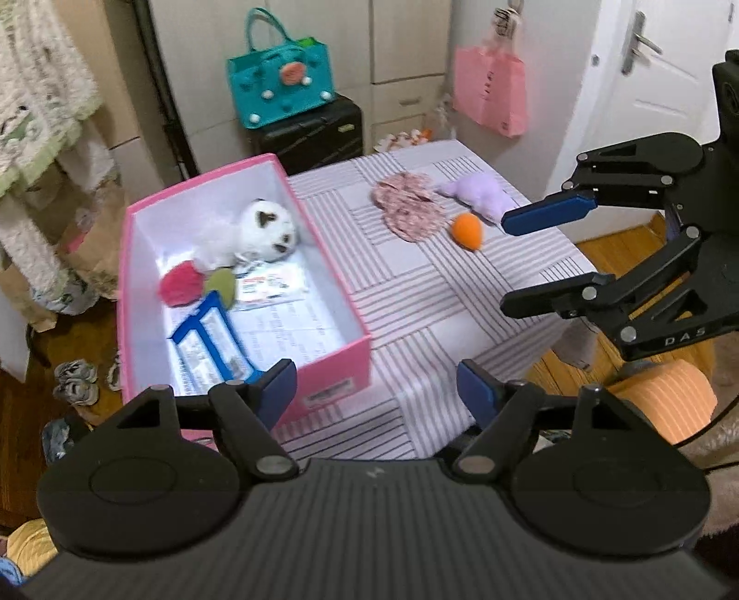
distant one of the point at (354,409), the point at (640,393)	The point at (640,393)
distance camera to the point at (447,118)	129 centimetres
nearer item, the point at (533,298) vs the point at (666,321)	The point at (666,321)
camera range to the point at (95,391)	91 centimetres
